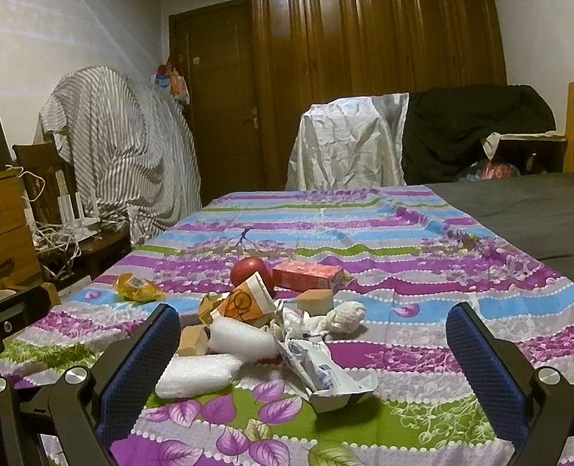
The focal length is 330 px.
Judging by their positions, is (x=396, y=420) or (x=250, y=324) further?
(x=250, y=324)

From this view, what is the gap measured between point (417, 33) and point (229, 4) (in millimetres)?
1688

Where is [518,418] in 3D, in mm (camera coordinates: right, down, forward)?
(57, 49, 58)

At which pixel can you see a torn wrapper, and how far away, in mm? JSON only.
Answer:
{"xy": [322, 374], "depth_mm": 294}

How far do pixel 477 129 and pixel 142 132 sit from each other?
196.1 centimetres

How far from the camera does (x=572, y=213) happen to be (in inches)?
28.46

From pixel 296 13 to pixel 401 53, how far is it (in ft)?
2.670

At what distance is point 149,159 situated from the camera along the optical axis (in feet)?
5.682

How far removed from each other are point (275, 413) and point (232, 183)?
2.737 meters

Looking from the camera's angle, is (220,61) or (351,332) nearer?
(351,332)

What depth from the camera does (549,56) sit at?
1.292m

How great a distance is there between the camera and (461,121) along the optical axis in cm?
163.4

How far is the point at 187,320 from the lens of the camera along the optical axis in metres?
0.459

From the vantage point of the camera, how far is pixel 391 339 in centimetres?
39.1

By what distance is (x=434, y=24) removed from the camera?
6.130 feet

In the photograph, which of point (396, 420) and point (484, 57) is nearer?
point (396, 420)

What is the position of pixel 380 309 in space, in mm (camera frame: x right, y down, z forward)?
(138, 115, 468)

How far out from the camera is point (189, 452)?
9.16 inches
